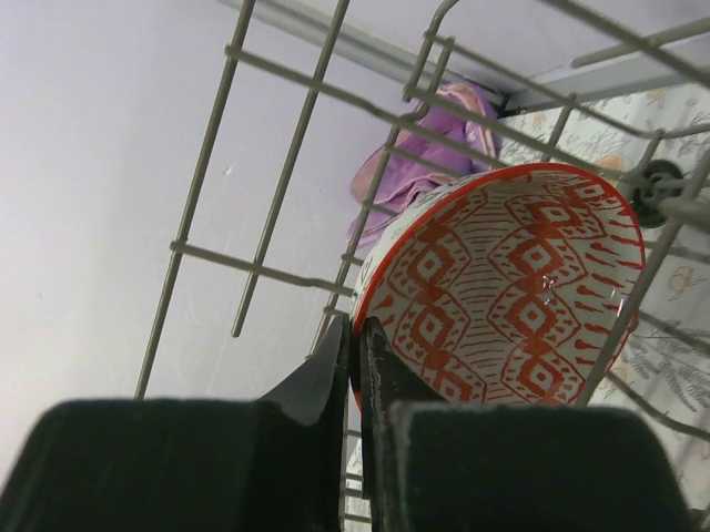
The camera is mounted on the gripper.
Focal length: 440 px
The distance separating the surface at (428, 253) and the surface at (586, 267) is roughly 6.5 cm.
The 3D distance between the surface at (681, 341) and the surface at (118, 335) comes to 60.4 cm.
For the surface at (681, 341) versus the surface at (586, 267), the deeper object is the surface at (681, 341).
